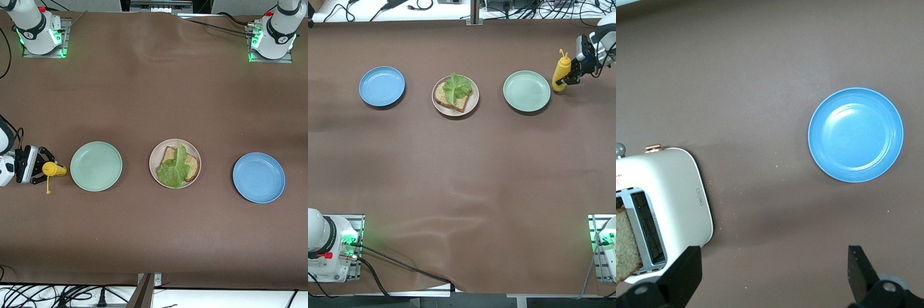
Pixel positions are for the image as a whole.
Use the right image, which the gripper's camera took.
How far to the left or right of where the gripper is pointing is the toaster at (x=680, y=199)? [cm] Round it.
Probably 19cm to the left.

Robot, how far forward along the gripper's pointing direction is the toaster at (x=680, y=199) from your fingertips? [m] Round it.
Around 0.28m to go.

